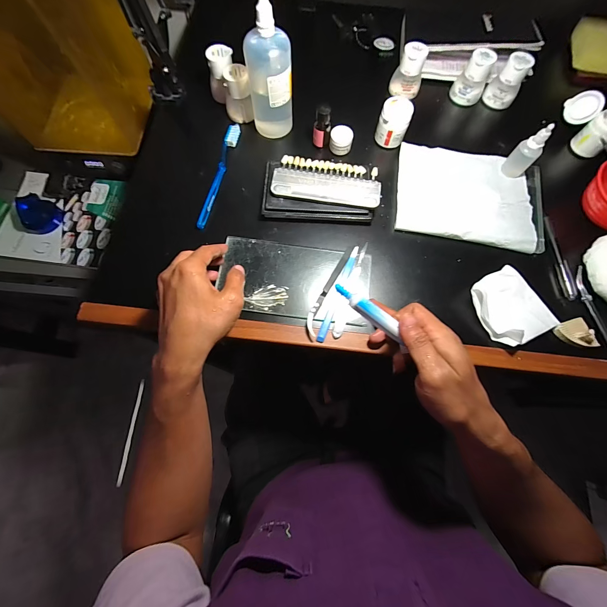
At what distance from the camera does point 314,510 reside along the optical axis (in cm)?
32.4

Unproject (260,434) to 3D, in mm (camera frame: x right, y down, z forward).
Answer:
(-84, 254, 551)

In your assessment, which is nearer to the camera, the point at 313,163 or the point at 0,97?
the point at 313,163

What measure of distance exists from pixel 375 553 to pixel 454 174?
1.566ft

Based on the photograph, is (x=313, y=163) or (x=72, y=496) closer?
(x=313, y=163)

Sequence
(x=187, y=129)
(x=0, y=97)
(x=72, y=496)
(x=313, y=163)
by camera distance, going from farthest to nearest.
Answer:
(x=72, y=496) > (x=0, y=97) > (x=187, y=129) > (x=313, y=163)

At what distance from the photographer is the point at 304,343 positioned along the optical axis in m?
0.348

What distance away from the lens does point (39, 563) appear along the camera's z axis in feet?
3.241

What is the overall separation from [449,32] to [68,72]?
0.714 metres

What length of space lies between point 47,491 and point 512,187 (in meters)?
1.612

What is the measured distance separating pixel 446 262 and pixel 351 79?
1.162ft

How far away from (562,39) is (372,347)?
0.700 metres

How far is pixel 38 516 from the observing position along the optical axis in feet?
3.291

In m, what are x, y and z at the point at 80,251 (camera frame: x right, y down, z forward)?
(-0.467, -0.108, 0.593)

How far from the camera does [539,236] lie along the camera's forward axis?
0.393 metres

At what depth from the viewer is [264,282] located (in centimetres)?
37.5

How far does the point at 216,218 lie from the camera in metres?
0.407

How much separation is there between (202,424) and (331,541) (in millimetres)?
169

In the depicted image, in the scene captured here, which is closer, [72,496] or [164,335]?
[164,335]

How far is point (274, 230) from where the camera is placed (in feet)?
1.321

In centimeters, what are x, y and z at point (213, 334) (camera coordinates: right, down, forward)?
(-8.8, 3.0, 27.7)

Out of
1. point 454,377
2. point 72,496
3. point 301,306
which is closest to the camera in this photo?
point 454,377

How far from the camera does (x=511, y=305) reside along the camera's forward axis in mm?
366
